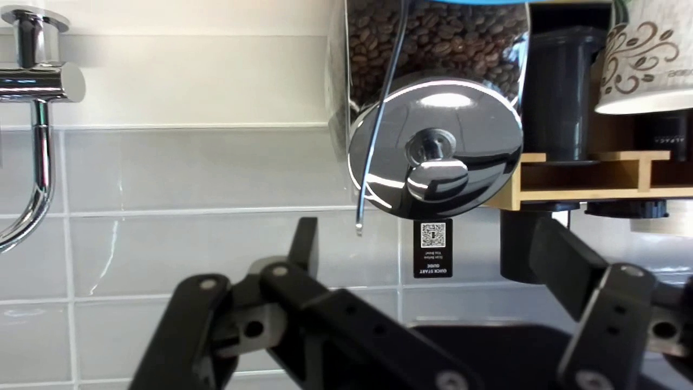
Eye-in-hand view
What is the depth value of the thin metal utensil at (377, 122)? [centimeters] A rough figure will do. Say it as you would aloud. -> twenty-seven centimetres
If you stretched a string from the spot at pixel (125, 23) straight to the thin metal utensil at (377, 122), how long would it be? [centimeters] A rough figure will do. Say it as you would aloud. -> thirty-four centimetres
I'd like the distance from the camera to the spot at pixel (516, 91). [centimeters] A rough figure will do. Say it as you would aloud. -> twenty-eight centimetres
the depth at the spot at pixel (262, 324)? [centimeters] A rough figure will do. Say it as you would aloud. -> eleven centimetres
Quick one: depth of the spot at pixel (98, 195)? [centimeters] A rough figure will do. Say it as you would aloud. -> forty-eight centimetres
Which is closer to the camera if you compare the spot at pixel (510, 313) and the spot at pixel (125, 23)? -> the spot at pixel (125, 23)
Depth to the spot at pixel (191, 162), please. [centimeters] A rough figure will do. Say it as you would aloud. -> forty-eight centimetres
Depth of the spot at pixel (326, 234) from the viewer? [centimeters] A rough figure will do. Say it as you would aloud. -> fifty centimetres
